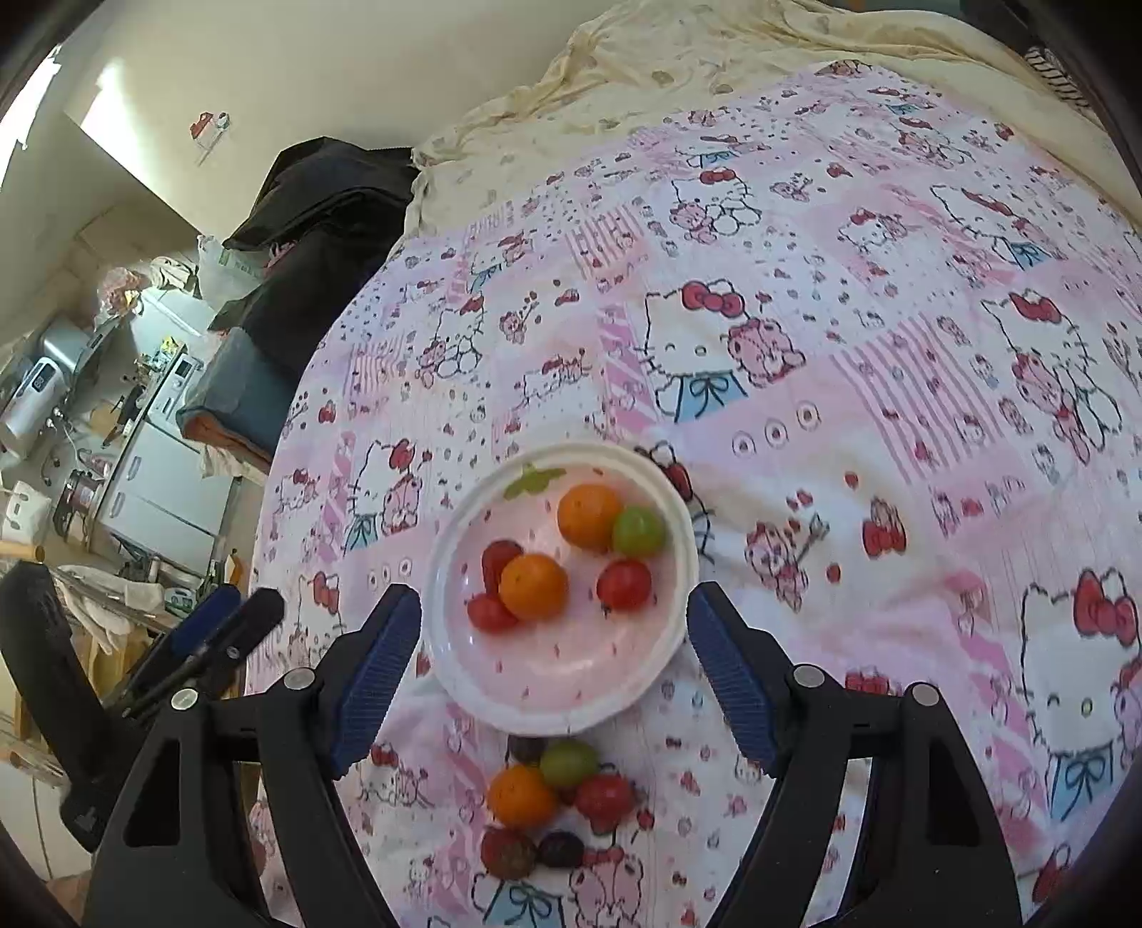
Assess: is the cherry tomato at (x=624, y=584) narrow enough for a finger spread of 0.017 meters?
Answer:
no
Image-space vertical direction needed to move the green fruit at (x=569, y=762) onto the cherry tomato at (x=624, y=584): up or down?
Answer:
up
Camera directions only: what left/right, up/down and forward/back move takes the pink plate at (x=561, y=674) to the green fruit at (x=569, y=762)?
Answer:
right 0.004 meters, then down 0.032 meters, then back 0.053 meters
